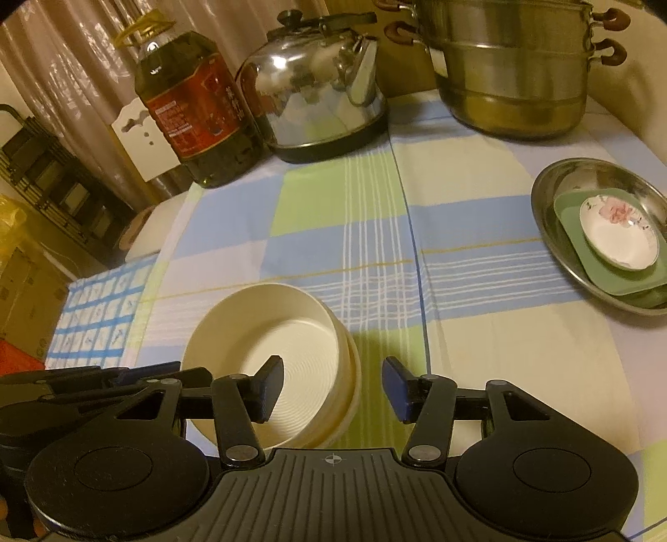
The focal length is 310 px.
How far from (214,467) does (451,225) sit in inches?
12.46

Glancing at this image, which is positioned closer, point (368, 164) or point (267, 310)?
point (267, 310)

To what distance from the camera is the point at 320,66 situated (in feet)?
1.17

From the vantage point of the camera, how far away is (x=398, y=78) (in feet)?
1.62

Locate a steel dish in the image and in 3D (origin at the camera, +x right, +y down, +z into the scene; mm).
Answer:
[552,193], at (232, -101, 257)

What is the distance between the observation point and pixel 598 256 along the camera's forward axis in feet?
0.74

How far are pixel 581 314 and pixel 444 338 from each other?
132 mm

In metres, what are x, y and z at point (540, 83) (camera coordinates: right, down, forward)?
(0.266, -0.263, 0.265)

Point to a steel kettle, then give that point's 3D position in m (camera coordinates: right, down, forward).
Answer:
(317, 88), at (-0.021, -0.286, 0.378)

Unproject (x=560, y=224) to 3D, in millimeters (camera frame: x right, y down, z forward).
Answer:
(231, -65, 249)

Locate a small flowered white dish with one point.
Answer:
(621,238)

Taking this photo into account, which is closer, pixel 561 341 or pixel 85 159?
pixel 561 341

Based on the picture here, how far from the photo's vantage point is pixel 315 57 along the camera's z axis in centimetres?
35.1

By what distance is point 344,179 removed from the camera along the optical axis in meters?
0.42

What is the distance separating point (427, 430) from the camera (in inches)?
2.61

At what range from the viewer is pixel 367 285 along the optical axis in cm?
30.6

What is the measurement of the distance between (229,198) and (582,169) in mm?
513

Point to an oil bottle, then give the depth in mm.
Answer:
(196, 109), 394 mm

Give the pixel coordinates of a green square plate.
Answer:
(617, 288)

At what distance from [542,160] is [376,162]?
9.43 inches

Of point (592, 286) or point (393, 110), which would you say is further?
point (393, 110)

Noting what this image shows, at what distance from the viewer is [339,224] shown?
0.37 meters

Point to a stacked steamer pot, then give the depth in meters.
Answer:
(513,71), 0.269 meters
